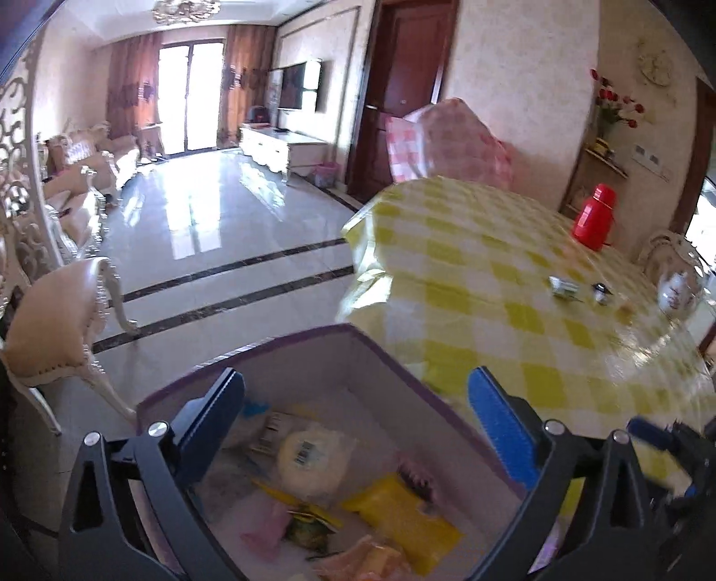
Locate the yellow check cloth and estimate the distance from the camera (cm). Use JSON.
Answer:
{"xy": [514, 322], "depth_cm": 31.4}

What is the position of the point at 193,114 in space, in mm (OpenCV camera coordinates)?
(-2790, -3054, 3299)

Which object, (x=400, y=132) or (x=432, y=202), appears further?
(x=400, y=132)

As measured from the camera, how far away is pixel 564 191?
3.732ft

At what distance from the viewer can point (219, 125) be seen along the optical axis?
371.9cm

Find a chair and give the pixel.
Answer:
(53, 322)

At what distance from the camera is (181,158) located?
11.529 feet

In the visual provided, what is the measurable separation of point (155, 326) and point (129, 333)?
15.7cm

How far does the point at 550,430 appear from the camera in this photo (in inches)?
2.45

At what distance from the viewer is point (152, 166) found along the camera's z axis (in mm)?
3209

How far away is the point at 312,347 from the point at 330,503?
0.548ft

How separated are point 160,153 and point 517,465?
17.279 feet

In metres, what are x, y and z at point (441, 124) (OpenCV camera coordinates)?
(0.414, -0.846, 1.143)

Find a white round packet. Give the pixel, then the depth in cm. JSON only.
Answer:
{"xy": [308, 460], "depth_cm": 22.5}

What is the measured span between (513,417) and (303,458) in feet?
0.71

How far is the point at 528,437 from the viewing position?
0.06 m

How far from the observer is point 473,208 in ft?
2.15

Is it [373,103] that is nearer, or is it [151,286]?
[151,286]

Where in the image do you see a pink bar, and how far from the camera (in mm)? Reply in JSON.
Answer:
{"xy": [414, 476], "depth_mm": 243}

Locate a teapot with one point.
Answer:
(675, 292)

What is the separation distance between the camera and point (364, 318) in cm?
32.2

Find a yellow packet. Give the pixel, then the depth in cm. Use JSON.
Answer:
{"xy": [402, 518], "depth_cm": 19.2}

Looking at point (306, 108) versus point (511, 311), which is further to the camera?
point (306, 108)
